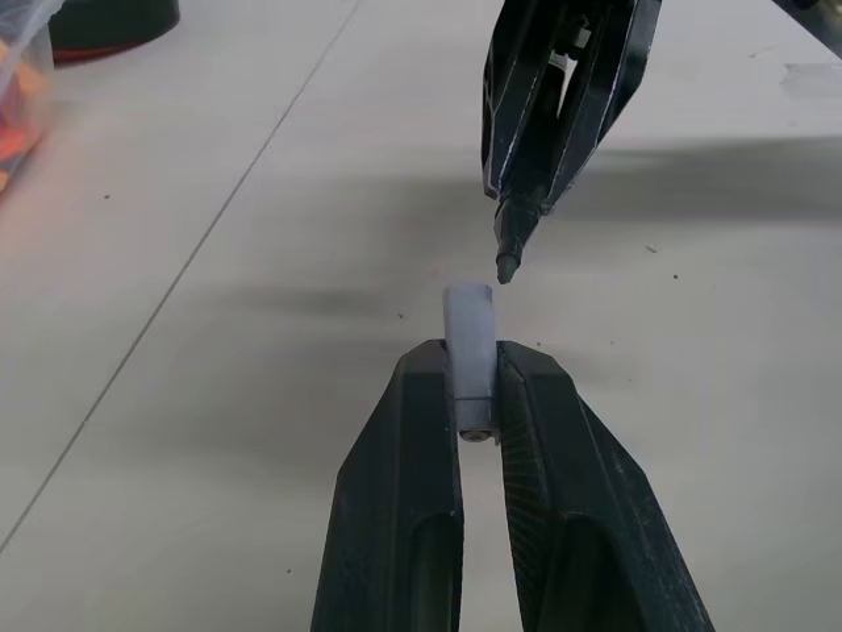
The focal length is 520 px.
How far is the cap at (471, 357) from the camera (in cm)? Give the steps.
Real size: about 2.9 cm
Opposite edges: (466, 283), (478, 441)
Size in pixels = sqrt((478 - 466)^2 + (441 - 283)^2) = 158 px
Distance from the camera = focal length * real size / size in pixels = 520 * 2.9 / 158 = 9.5 cm
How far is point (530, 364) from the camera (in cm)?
8.4
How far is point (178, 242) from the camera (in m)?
0.254
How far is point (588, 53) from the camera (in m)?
0.109
